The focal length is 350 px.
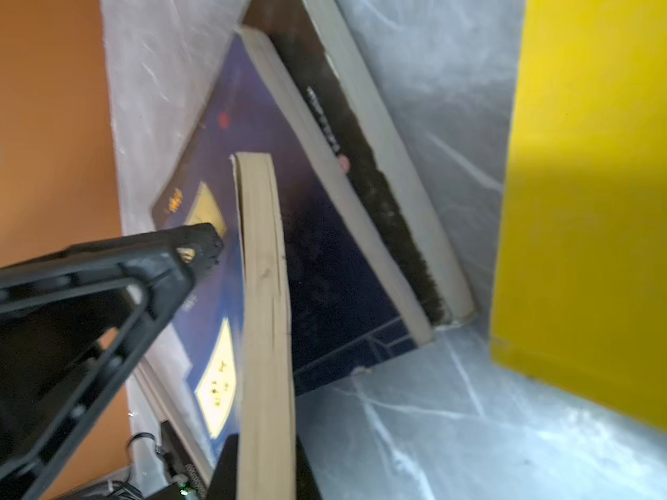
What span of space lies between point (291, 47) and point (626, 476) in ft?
0.515

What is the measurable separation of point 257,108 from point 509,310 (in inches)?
4.20

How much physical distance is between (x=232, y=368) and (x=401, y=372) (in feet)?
0.310

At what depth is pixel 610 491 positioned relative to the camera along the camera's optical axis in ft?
0.349

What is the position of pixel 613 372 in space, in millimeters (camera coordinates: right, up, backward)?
(58, -25, -90)

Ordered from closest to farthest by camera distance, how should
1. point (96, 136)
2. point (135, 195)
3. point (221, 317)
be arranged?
point (221, 317)
point (135, 195)
point (96, 136)

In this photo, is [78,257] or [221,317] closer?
[78,257]

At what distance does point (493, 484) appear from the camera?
0.420ft

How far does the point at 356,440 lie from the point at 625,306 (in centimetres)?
12.1

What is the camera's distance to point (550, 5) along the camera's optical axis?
8.5cm

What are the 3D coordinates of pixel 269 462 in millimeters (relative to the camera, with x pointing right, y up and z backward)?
(-12, -36, -63)

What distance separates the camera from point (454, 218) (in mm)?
123

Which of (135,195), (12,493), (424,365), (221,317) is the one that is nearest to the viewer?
(12,493)

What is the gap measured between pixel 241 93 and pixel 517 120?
0.100 m

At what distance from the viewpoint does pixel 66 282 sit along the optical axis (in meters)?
0.086

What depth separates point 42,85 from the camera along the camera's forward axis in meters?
0.367

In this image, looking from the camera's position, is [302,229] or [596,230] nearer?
[596,230]

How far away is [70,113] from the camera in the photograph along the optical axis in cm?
39.3

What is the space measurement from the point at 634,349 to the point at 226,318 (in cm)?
15.9

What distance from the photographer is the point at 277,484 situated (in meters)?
0.062

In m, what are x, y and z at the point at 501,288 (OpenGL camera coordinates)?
(0.041, -0.009, -0.101)

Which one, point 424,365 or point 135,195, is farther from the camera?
point 135,195

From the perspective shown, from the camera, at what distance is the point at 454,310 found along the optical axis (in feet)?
0.372
